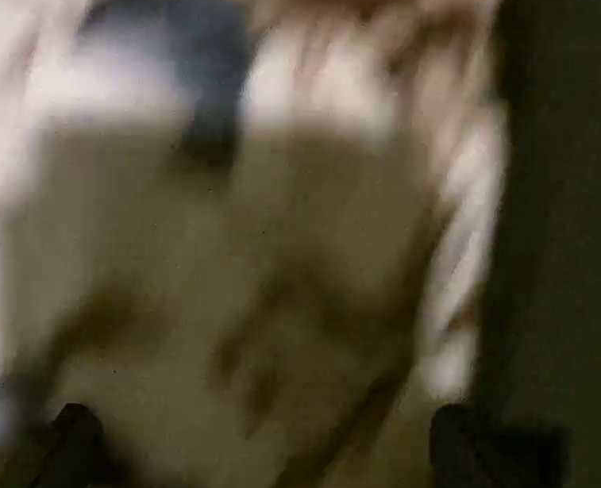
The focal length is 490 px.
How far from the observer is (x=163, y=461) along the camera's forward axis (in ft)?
0.35

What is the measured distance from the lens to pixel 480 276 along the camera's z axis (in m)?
0.13

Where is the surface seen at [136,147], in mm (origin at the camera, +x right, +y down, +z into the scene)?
(-38, -23, 109)

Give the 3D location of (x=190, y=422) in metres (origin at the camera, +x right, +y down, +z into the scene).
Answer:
(-0.026, 0.043, 0.109)

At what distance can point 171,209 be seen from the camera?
110 millimetres

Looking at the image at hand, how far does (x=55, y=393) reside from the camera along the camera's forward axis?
101 mm

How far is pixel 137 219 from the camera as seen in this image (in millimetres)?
108

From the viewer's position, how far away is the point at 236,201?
0.11 meters

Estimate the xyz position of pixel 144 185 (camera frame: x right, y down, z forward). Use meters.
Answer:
(-0.036, -0.014, 0.109)

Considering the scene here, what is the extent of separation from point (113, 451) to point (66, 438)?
0.02 meters

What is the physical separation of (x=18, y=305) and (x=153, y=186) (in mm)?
44

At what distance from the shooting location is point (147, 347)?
0.352 ft

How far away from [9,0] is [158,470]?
13.1 centimetres

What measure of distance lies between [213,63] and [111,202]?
4.3 cm

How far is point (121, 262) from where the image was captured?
0.11 metres

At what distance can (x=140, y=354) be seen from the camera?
0.350 ft

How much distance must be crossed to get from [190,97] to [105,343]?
6.2 cm
